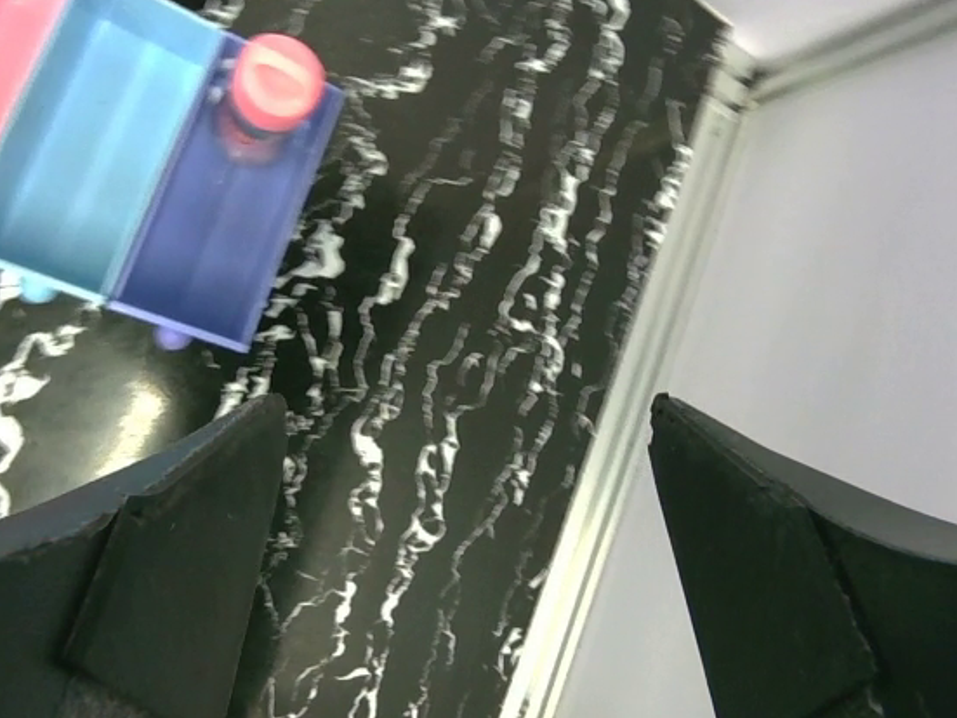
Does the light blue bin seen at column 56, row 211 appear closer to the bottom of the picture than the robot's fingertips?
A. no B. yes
A
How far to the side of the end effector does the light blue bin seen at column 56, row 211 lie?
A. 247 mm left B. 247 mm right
A
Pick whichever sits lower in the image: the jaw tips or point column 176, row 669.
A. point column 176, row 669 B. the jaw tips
A
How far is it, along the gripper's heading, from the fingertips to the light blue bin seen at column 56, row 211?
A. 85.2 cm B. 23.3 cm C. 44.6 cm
B
